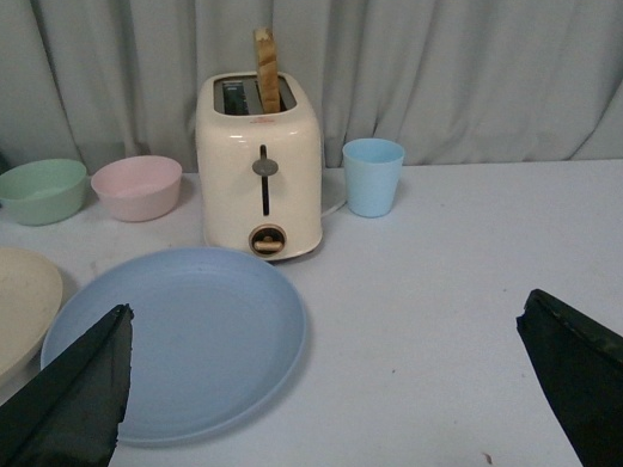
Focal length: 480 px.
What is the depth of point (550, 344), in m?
0.090
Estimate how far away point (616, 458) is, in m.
0.077
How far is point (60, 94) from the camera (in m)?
0.659
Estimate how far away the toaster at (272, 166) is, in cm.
50.0
